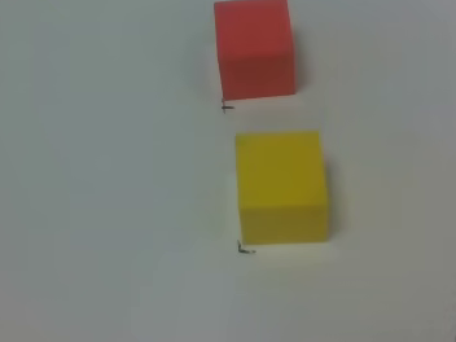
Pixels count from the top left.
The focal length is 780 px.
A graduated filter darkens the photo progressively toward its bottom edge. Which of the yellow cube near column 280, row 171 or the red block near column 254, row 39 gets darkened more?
the yellow cube
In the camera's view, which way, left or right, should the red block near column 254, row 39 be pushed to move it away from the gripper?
right
